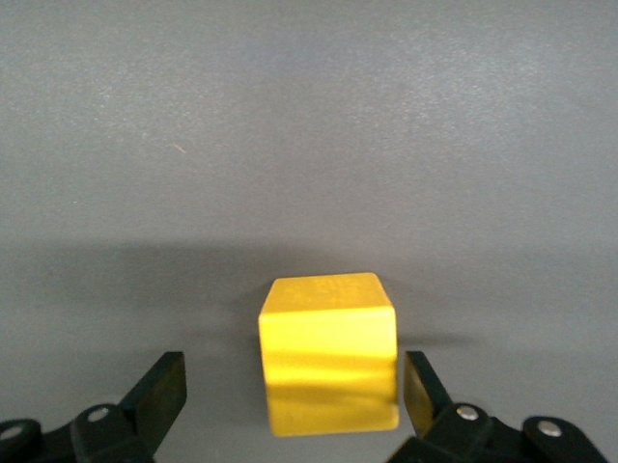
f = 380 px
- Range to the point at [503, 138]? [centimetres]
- 17.3 centimetres
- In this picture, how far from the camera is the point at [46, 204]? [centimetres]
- 17.7 centimetres
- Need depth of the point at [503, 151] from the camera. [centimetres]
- 17.3 centimetres
